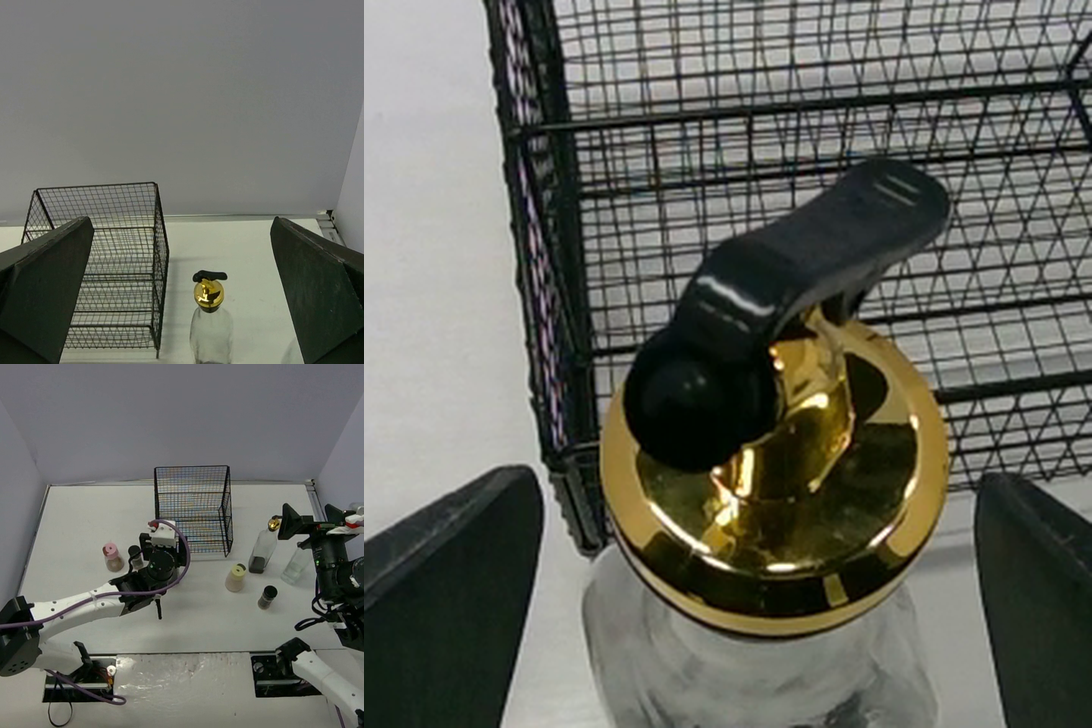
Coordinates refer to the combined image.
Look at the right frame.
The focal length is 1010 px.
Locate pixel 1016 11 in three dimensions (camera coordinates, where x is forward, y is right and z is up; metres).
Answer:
(0.501, 0.147, 0.179)

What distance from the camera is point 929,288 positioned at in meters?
0.416

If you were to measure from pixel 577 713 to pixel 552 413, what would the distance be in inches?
5.04

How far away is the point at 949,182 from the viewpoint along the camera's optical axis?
17.45 inches

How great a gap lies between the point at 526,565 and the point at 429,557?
39mm

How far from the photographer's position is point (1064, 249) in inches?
16.73

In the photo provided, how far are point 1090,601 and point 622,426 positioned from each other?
48 mm

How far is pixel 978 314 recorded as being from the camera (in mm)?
409

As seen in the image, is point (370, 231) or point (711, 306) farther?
point (370, 231)

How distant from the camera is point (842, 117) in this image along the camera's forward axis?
46.5 cm

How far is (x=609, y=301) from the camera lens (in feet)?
1.366

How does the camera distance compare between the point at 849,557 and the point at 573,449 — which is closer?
the point at 849,557

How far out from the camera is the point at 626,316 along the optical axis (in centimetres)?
41.2

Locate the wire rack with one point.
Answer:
(1010, 129)

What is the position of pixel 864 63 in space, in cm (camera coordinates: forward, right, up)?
(48.3, 6.7, 14.5)

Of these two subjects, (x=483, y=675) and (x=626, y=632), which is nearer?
(x=483, y=675)

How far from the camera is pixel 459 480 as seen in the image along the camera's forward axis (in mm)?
380

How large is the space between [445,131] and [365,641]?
40.8cm
